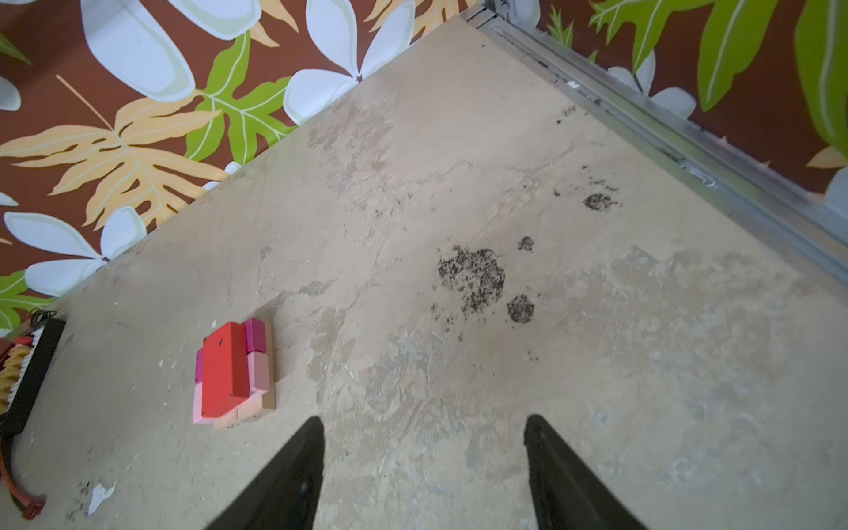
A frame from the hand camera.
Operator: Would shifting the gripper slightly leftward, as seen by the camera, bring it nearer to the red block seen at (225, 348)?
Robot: yes
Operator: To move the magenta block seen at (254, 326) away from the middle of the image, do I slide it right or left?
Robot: left
